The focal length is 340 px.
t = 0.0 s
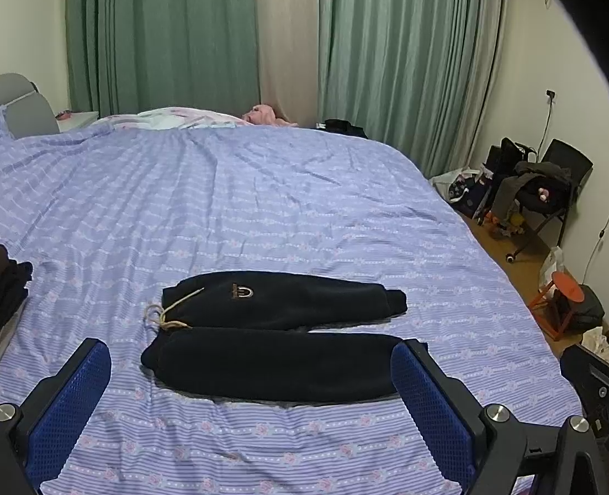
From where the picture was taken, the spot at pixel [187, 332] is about 20.4 in away.
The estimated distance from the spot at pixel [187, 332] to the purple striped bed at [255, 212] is 18.3 in.
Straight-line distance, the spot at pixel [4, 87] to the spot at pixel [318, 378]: 73.3 in.
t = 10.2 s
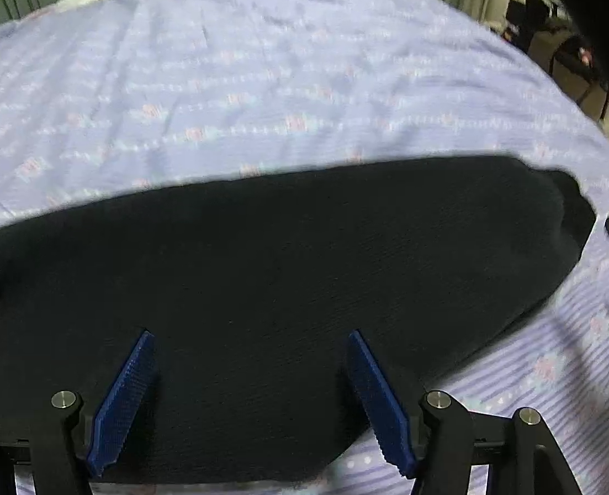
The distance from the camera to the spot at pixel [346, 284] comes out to 6.4 in.
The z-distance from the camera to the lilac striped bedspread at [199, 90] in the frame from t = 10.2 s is 11.8 in.
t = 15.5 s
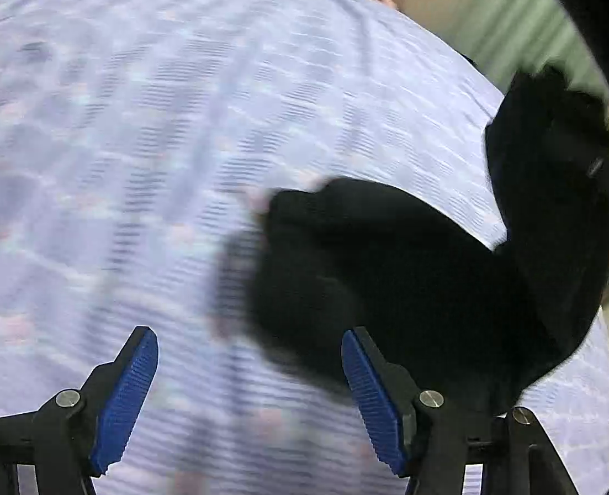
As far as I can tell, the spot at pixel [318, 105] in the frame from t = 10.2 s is 11.7 in from the camera.
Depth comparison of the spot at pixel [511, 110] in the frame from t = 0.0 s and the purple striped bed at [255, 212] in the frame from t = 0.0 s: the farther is the spot at pixel [511, 110] in the frame from t = 0.0 s.
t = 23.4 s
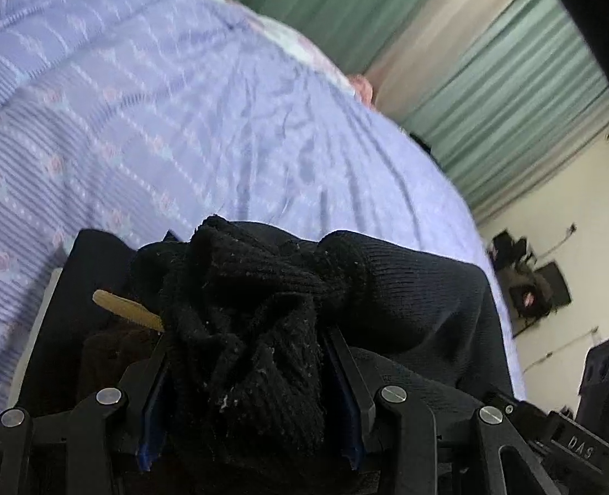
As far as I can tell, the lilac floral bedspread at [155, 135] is 14.0 in from the camera.
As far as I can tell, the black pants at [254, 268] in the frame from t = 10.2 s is 6.5 in from the camera.
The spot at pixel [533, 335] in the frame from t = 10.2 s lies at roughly 7.5 in from the camera.
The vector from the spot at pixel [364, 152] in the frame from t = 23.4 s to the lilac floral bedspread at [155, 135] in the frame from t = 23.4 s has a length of 29.0 in.
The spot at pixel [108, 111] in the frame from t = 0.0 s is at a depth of 79.6 in.
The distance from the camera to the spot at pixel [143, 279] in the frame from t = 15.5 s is 7.8 in.
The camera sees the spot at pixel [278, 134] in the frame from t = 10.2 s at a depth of 10.5 in.
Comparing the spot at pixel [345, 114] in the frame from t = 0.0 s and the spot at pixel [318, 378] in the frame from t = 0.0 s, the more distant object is the spot at pixel [345, 114] in the frame from t = 0.0 s.
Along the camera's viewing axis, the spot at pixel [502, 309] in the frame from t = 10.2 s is 6.5 in out.
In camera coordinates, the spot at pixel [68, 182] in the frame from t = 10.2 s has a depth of 8.8 in.
